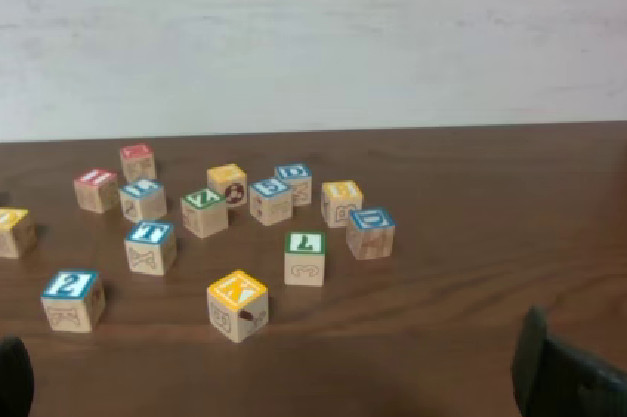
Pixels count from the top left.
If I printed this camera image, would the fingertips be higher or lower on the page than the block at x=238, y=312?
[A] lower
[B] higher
A

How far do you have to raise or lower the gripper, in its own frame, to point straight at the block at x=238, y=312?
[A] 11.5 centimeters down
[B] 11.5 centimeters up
A

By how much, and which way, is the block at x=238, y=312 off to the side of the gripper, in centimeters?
2.0 centimeters left

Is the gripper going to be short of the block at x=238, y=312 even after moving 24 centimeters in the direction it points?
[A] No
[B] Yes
A

